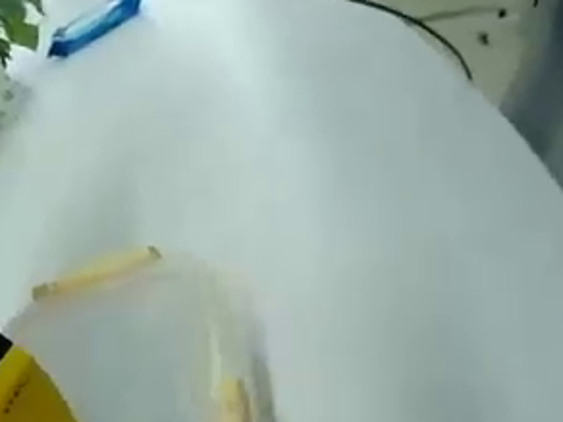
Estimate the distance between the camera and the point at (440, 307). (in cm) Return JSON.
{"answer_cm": 19.0}
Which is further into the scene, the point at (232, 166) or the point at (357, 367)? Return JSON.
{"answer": "point at (232, 166)"}
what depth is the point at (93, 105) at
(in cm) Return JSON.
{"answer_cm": 42.0}
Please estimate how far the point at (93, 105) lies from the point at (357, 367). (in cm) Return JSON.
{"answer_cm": 39.4}
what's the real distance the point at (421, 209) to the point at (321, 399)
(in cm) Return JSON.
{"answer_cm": 12.0}
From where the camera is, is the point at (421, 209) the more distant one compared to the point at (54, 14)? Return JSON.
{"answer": false}
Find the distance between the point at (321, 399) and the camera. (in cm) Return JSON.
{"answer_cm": 17.3}
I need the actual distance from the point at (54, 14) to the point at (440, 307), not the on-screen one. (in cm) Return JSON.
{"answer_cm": 113.8}
